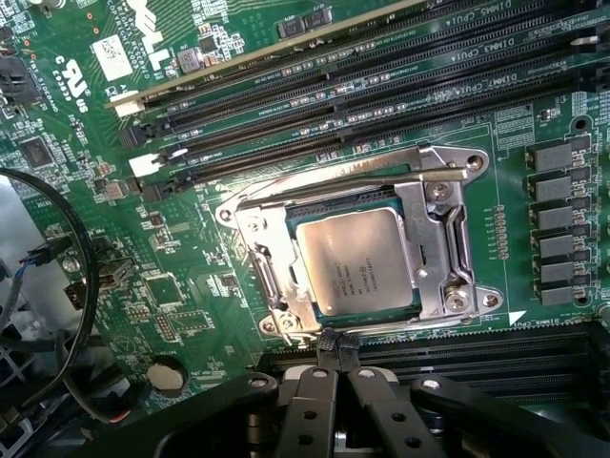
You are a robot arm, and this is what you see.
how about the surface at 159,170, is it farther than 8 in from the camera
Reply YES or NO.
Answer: NO.
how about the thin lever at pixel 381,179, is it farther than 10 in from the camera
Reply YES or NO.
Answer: NO.
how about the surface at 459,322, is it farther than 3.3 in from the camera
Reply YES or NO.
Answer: YES.
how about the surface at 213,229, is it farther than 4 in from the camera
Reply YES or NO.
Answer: YES.
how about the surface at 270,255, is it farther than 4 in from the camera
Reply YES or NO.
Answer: YES.
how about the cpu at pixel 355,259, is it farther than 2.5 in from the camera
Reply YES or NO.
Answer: YES.
